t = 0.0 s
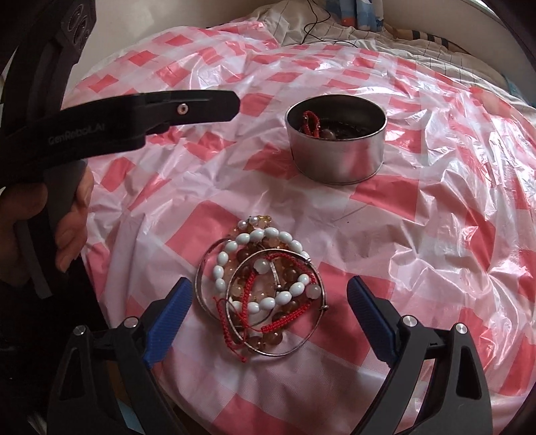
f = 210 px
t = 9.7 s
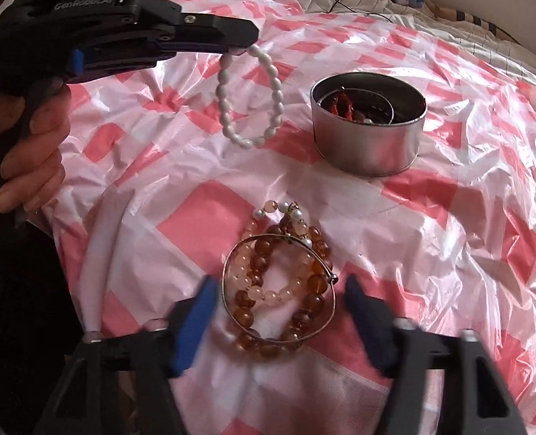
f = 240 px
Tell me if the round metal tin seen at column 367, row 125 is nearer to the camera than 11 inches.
Yes
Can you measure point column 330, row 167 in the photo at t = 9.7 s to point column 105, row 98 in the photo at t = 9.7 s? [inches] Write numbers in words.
Twelve inches
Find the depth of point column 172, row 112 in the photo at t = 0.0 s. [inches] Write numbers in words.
Three inches
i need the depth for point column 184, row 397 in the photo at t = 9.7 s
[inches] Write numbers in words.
Four inches
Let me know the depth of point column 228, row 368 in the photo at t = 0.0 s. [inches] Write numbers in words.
Four inches
